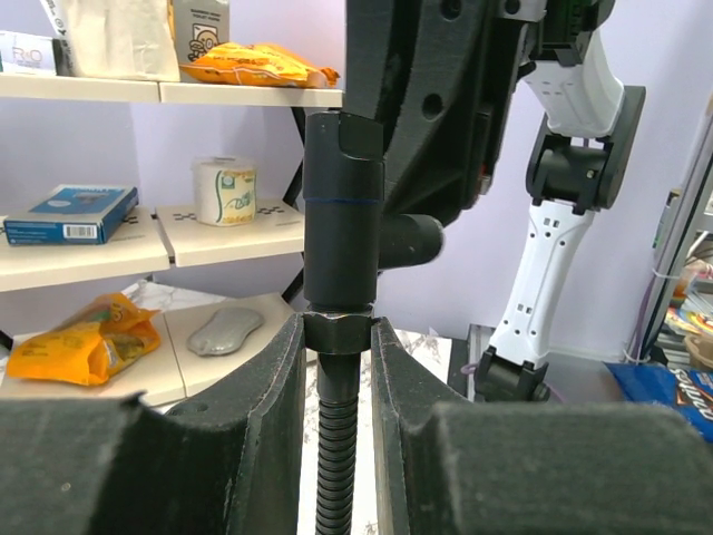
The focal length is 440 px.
### what depth is the spot at (523, 175) at
75.8cm

### How far back from the spot at (306, 507) is the spot at (176, 319) along the optical axis?
30.4cm

### distance camera the spot at (358, 215)
12.8cm

### The spot at (89, 468) or the spot at (234, 25), farther from camera?
The spot at (234, 25)

